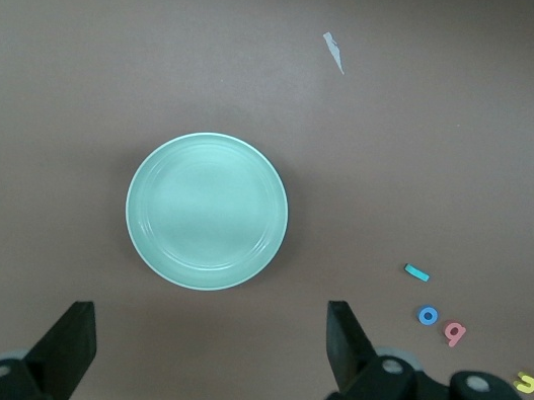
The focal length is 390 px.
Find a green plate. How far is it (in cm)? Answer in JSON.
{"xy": [208, 205], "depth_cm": 50.1}
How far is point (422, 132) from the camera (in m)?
0.495
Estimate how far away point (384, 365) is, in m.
0.104
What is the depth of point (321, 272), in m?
0.517
